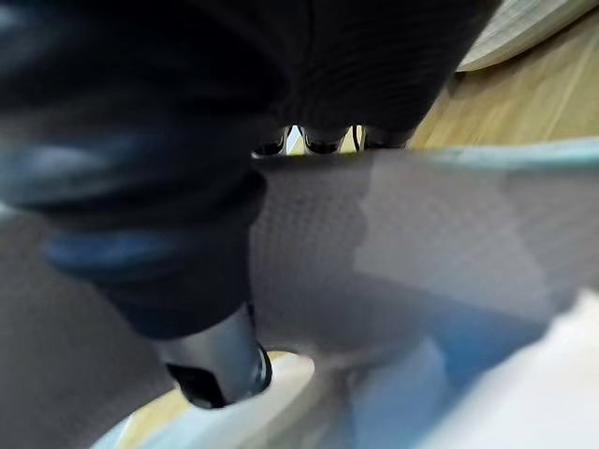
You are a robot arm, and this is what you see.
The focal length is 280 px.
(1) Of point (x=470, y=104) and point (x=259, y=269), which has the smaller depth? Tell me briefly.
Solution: point (x=259, y=269)
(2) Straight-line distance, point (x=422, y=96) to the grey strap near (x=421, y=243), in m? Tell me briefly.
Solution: Roughly 0.038 m.
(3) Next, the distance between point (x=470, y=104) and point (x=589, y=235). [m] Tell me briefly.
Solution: My estimate is 0.095 m.
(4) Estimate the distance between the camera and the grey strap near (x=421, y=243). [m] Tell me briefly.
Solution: 0.079 m or so.
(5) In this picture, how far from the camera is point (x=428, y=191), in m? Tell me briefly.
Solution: Roughly 0.066 m from the viewpoint.
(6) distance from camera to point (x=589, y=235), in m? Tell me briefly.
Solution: 0.060 m from the camera.
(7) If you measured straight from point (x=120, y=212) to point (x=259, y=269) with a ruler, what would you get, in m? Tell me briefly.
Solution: Around 0.031 m.
